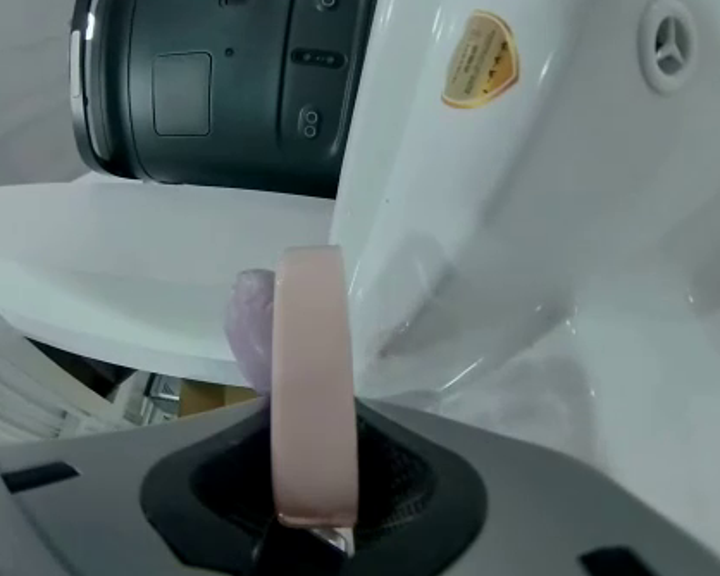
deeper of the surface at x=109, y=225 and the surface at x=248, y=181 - The surface at x=248, y=181
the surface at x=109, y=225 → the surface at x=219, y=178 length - 239 mm
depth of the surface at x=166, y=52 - 285 mm
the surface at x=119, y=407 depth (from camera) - 2045 mm
